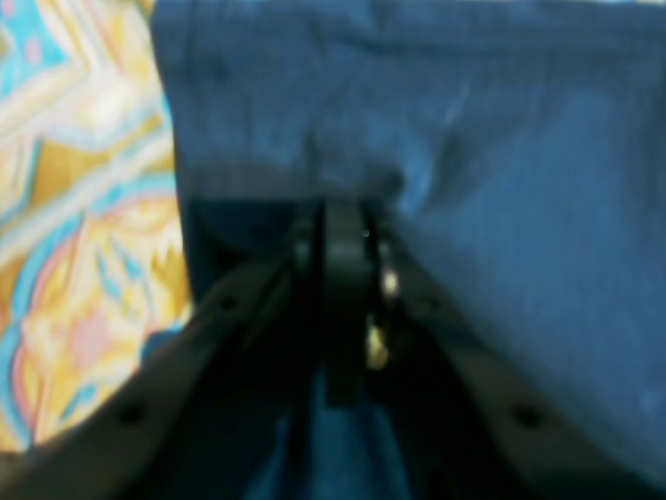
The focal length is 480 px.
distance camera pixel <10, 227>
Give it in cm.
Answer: 11.8 cm.
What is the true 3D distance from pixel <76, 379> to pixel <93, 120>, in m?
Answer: 0.062 m.
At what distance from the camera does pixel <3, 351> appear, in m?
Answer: 0.118 m.
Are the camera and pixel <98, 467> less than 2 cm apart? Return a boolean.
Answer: False
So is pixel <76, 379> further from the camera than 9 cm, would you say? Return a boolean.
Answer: True
